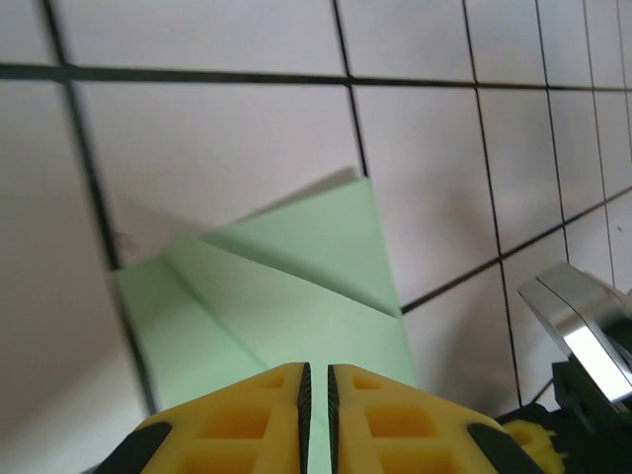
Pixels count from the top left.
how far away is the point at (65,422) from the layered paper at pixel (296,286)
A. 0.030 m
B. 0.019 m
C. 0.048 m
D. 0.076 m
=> D
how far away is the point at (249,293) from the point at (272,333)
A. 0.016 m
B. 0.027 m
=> A
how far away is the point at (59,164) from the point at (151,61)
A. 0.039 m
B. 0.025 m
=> A
